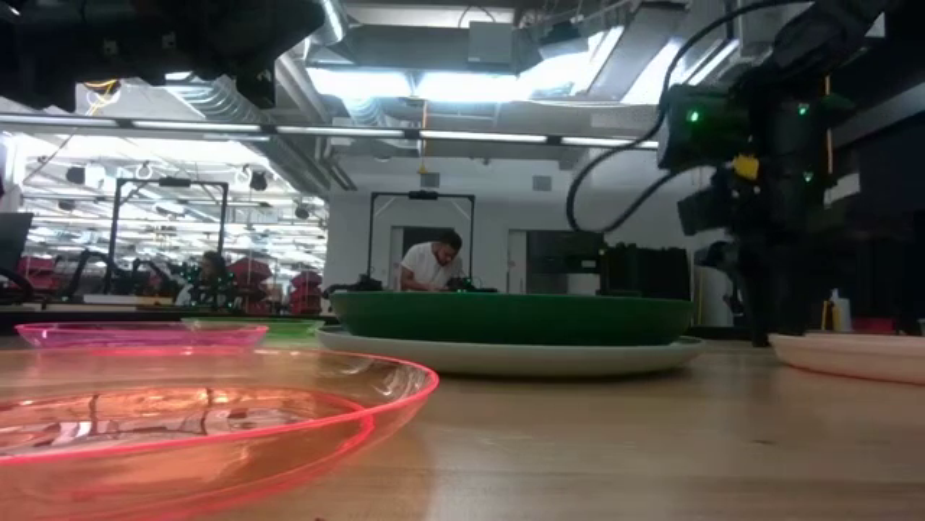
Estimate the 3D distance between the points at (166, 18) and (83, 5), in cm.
9.5
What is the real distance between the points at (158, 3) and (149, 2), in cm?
0.4
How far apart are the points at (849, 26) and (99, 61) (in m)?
0.579
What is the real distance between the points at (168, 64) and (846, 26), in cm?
53.2
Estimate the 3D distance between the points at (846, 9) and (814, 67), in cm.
5.5
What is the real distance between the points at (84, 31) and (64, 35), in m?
0.015
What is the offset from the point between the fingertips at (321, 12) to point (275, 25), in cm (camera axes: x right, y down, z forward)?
-2.9, 1.6, -1.3
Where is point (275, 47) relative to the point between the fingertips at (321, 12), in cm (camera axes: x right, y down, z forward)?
-3.6, 2.3, 0.5
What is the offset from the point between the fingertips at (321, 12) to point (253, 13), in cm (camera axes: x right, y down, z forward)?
-4.4, 0.8, -1.3
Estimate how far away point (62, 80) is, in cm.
35.0
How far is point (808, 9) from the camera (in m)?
0.393
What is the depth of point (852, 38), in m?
0.384
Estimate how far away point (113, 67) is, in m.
0.340
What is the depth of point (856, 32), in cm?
38.4
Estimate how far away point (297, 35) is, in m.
0.347
